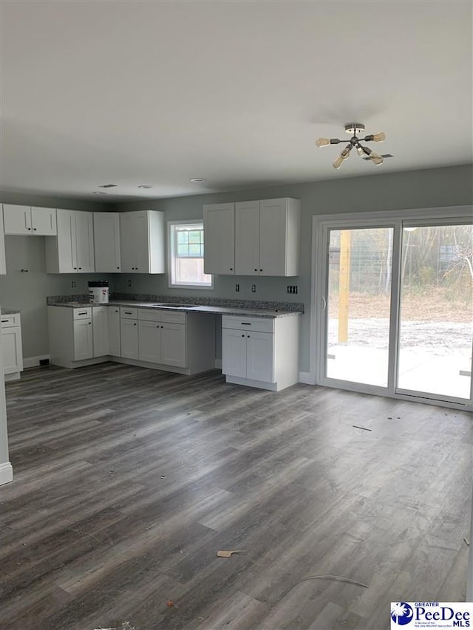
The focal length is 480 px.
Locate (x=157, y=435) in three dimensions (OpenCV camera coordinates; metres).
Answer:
(-0.72, 1.10, 4.33)

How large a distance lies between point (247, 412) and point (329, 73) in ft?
11.1

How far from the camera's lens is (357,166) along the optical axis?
4.80m

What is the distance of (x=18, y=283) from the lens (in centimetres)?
689

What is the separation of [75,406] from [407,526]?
3649mm

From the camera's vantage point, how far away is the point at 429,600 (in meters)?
2.22

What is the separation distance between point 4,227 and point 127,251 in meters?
1.81

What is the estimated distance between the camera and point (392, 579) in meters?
2.36

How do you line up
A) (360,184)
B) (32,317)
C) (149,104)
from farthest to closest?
(32,317), (360,184), (149,104)

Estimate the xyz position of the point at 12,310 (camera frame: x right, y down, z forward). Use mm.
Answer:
(-3052, -61, 6504)

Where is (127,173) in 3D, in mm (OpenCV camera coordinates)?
(-1202, -1557, 5254)

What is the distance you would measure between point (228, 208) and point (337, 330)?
209 centimetres

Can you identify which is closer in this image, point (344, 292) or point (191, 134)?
point (191, 134)

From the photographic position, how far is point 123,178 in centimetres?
553

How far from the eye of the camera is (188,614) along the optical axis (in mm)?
2139

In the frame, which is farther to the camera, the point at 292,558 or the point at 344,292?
the point at 344,292

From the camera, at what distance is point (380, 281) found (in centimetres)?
539

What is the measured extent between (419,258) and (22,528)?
14.4ft

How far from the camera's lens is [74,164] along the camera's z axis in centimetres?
470

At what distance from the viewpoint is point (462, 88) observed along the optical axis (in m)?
2.68

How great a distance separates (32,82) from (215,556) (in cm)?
274

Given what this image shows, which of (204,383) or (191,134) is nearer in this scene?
(191,134)

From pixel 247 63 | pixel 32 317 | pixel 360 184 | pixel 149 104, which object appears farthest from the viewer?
pixel 32 317
